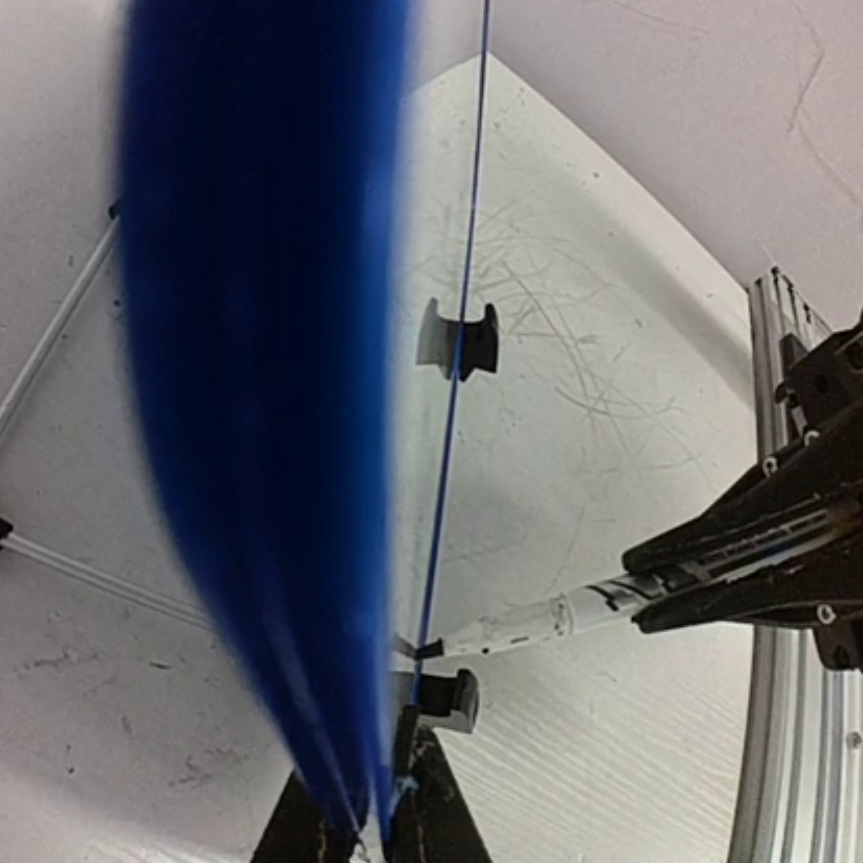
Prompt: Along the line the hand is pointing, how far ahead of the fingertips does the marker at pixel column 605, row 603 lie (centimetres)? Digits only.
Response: 5.5

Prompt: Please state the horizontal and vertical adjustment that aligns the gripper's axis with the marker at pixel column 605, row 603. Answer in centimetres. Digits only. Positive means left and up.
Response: (-5.2, -2.2)

